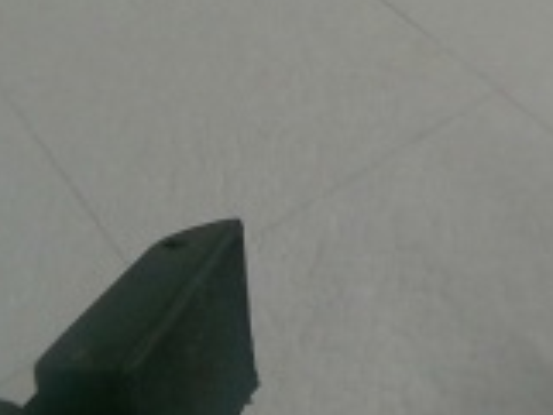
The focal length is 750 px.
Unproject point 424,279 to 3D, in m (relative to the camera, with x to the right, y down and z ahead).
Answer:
(0.030, 0.015, 0.149)

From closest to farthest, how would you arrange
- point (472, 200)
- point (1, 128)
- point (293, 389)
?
point (293, 389) → point (472, 200) → point (1, 128)

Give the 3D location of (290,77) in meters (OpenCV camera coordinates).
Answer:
(0.004, -0.032, 0.189)

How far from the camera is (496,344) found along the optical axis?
0.451 feet

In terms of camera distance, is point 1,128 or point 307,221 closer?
point 307,221

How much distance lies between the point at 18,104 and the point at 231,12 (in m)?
0.057

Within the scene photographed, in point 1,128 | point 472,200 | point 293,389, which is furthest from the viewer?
point 1,128

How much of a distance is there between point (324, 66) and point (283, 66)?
0.010 meters

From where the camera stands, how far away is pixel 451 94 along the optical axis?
18.0 cm

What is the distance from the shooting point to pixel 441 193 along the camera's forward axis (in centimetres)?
16.1

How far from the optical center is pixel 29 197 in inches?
6.87

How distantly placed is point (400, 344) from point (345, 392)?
1.4 cm

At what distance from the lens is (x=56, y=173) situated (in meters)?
0.178

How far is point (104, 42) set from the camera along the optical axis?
0.670 ft

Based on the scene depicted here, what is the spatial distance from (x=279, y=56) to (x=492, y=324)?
0.298ft

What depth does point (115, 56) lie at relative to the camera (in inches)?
7.88

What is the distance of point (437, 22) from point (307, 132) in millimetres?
51

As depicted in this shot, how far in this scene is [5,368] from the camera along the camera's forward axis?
150mm

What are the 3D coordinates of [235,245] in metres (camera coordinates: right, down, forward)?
(-0.005, 0.005, 0.094)

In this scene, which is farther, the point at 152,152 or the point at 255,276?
the point at 152,152

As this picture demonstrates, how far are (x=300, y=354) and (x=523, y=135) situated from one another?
0.243 feet

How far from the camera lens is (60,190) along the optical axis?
0.175m

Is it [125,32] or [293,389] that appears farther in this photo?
[125,32]
